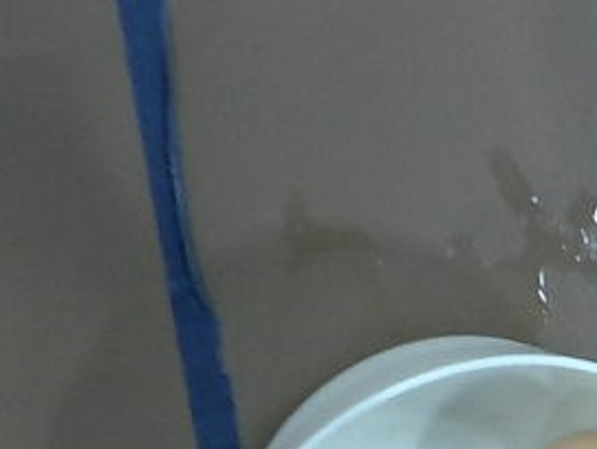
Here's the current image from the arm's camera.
Guess how far the point at column 135, row 373 is from the lens. (in cm)
Answer:
The point at column 135, row 373 sits about 23.9 cm away.
What's the distance from my viewpoint to the point at column 16, row 108 in cm?
Answer:
22.3 cm, roughly.
Could you estimate how far the point at column 430, row 315 is from the camera in cm?
Answer:
24.5 cm, roughly.
Say the depth of the point at column 377, row 71. (in cm)
Answer:
Its depth is about 23.0 cm.
Give me the depth of the point at column 300, row 168. (in cm)
Answer:
Roughly 23.3 cm from the viewpoint.
